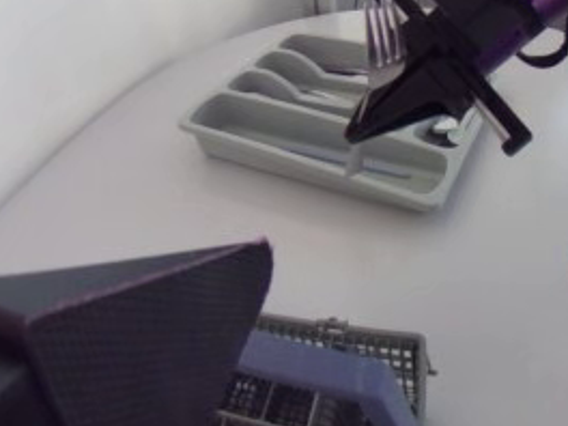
<question>What's the spatial distance between the drawer organizer at [321, 140] and the spot at [538, 244]? A rough figure will do.</question>
<answer>30 cm</answer>
<question>Tell me which of the drawer organizer at [321, 140] and the spot at [538, 244] sits nearer to the lens.</question>
<answer>The spot at [538, 244], by the look of it.</answer>
<question>How far is it from the spot at [54, 362] over to the spot at [121, 95]? A rough figure will do.</question>
<answer>I'd say 90 cm.</answer>
